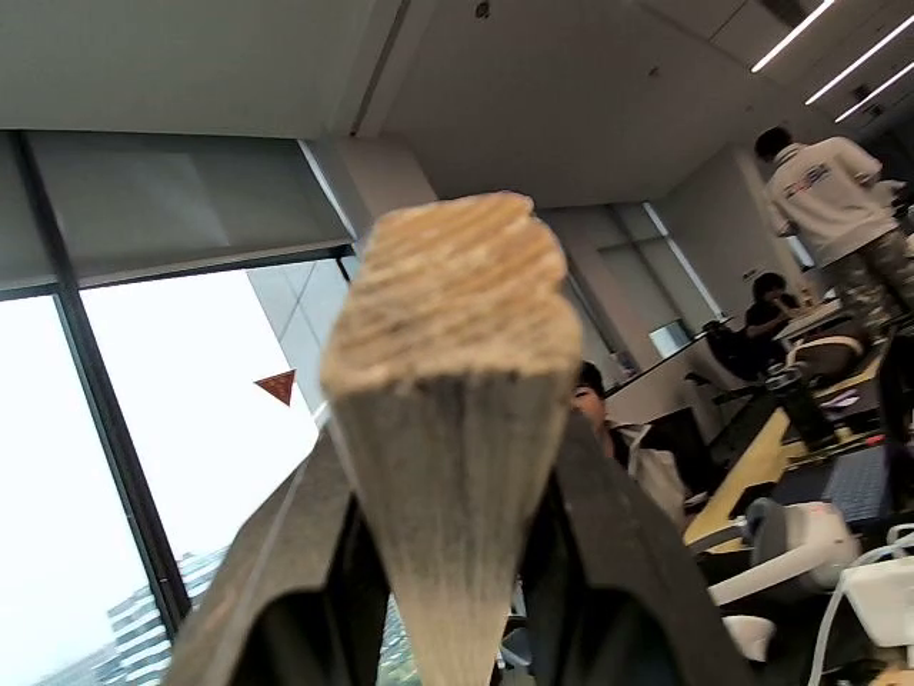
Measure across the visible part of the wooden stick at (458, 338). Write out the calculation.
True size ~ 6.7 cm
Edge pixels: (388, 578), (502, 193)
Size in the image = sqrt((502 - 388)**2 + (578 - 193)**2) = 402 px
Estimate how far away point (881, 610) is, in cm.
42.7
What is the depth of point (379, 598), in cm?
7.7
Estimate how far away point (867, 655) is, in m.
0.447
